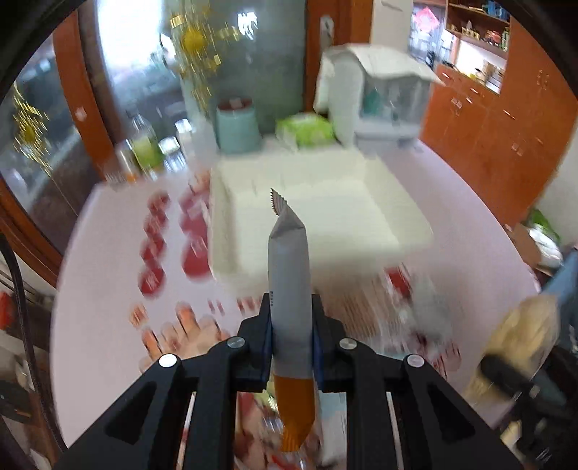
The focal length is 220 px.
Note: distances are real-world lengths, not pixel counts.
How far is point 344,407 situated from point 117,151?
0.679 m

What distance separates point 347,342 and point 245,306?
247mm

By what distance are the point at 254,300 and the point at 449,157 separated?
7.062 feet

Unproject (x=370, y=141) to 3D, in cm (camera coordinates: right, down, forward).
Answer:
(21.1, -26.6, 49.8)

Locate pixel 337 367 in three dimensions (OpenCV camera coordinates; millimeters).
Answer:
(18, 43, 69)

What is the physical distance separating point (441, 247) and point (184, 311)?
47.3cm

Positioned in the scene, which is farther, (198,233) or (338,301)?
(198,233)

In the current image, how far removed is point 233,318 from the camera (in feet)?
0.961

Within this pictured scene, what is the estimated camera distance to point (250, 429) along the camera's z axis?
0.668 feet

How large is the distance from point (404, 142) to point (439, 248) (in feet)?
1.128

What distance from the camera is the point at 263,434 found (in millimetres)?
200

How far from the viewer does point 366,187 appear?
0.439 metres

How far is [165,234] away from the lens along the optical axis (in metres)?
0.382

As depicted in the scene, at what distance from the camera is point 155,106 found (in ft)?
1.396

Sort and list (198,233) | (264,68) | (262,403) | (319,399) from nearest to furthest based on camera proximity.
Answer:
1. (319,399)
2. (262,403)
3. (198,233)
4. (264,68)

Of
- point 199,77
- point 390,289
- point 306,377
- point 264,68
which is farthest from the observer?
point 264,68

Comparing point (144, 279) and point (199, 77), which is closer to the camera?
point (144, 279)

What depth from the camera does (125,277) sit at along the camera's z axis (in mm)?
323

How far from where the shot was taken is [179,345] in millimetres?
266

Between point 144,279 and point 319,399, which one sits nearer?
point 319,399

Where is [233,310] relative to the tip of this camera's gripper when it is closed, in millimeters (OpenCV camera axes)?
(-76, 58, 170)

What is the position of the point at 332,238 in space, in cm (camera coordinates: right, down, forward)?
(7.7, -1.2, 37.2)

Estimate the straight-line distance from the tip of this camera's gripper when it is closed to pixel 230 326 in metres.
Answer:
0.191

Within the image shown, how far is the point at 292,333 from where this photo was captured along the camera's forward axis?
3.60 inches

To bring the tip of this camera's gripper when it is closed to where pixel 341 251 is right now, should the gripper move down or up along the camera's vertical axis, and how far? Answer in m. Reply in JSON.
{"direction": "up", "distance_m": 0.025}

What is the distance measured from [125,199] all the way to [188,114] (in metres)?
0.283

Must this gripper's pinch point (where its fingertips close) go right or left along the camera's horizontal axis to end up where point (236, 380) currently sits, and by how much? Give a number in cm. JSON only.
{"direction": "left", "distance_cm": 1.7}
